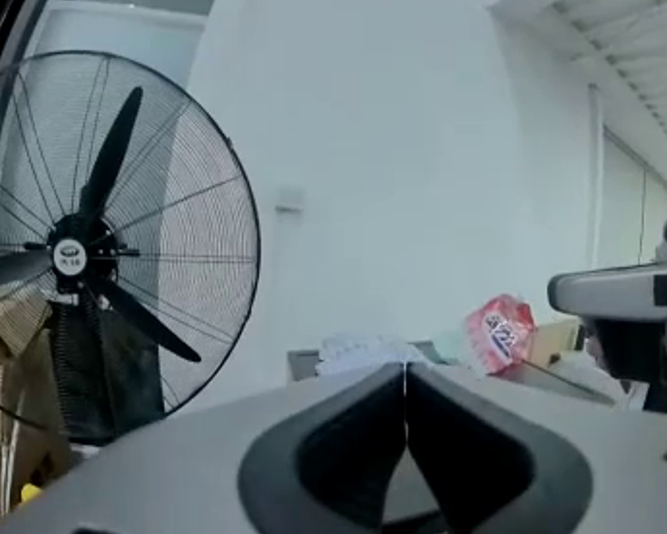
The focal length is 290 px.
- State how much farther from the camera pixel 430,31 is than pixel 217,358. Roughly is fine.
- around 9 in
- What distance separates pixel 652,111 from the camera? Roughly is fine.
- around 60 in
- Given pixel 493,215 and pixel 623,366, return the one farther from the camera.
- pixel 493,215
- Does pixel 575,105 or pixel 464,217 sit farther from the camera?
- pixel 575,105
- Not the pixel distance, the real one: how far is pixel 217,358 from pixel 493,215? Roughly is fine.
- around 47 in
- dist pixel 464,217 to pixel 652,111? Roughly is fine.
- around 112 in
